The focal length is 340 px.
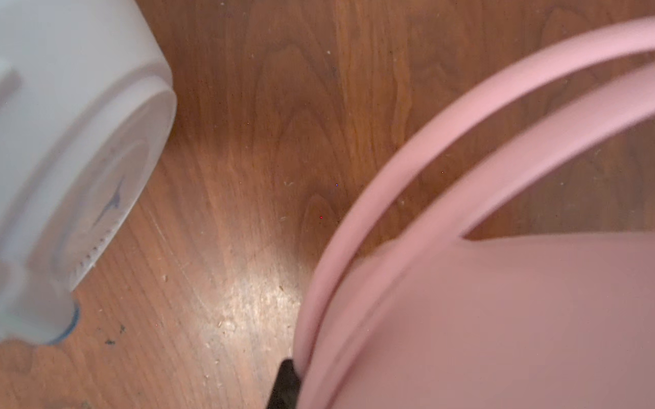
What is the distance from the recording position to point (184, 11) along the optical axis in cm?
12.8

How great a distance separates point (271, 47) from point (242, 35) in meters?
0.01

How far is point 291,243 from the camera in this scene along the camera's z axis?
16.7cm

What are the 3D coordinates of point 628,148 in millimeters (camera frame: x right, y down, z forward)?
(166, -30, 199)

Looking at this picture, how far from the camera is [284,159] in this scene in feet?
0.51

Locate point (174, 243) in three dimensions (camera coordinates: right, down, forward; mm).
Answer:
(-69, 16, 154)

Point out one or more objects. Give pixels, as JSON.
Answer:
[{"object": "pink headband", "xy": [515, 81]}]

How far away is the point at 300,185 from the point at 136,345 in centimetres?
10.6

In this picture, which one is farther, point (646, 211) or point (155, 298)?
point (646, 211)

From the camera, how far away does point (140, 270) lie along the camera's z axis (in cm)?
15.4

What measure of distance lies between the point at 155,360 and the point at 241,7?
15.7cm

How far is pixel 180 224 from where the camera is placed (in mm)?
152

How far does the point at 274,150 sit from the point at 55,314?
10.3cm

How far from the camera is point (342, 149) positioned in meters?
0.16

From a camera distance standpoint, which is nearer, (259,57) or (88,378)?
(259,57)

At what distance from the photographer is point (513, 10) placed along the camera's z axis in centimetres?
16.1

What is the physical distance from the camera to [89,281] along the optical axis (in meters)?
0.15

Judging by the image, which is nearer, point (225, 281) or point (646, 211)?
point (225, 281)
